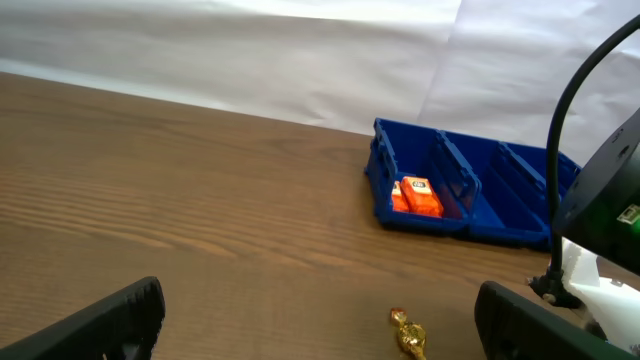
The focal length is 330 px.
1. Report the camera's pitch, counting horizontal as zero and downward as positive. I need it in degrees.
32 deg.
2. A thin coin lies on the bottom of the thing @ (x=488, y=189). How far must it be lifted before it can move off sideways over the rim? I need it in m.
0.08 metres.
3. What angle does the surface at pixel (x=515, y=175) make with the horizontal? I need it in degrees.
88 deg.
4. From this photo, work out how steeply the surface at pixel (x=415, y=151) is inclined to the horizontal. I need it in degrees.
88 deg.
